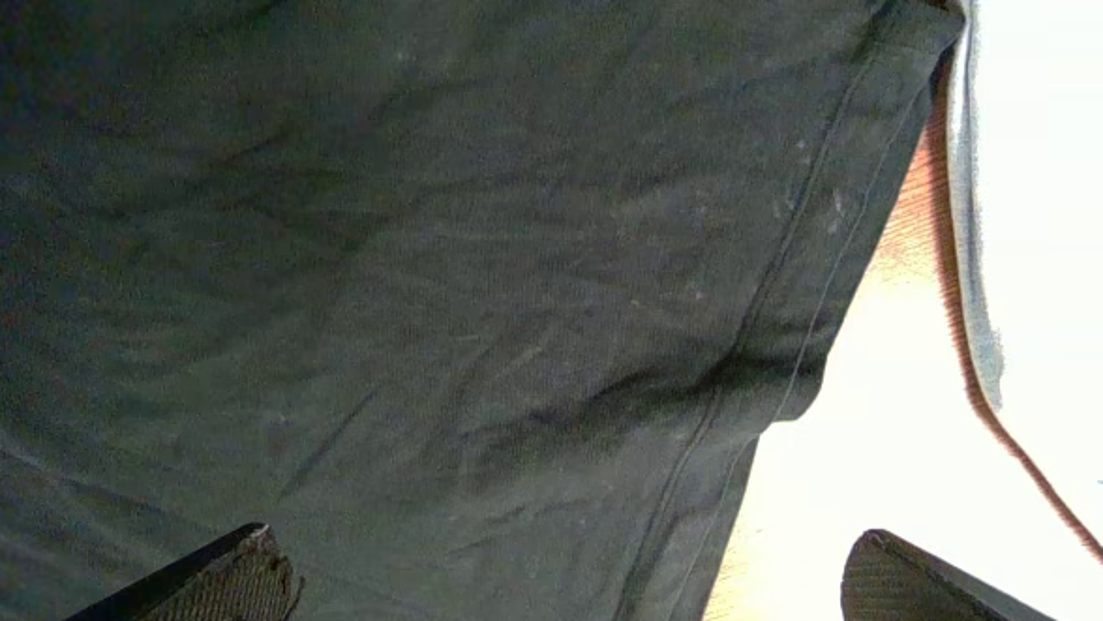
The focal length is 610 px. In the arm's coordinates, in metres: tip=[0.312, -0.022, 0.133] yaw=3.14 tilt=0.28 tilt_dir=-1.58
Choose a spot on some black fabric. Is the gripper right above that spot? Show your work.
Black fabric: at (421, 254)
Going straight down, the gripper lands at: (563, 372)
Gap right in the picture ≈ -0.054 m
Gap up in the picture ≈ 0.045 m
Picture right, in the arm's axes = (cos(yaw), sin(yaw)) = (cos(3.14), sin(3.14)) = (-1.000, 0.002)
Picture up, in the arm's axes = (-sin(yaw), cos(yaw)) = (-0.002, -1.000)
Move = gap right × picture right + gap up × picture up = -0.054 × (-1.000, 0.002) + 0.045 × (-0.002, -1.000) = (0.054, -0.045) m
Goal = tip + move = (0.312, -0.022) + (0.054, -0.045) = (0.366, -0.067) m
Length of the move = √(0.054² + (-0.045)²) = 0.070 m
Lined up (within 0.02 m)? 0.070 ≥ 0.02, so no
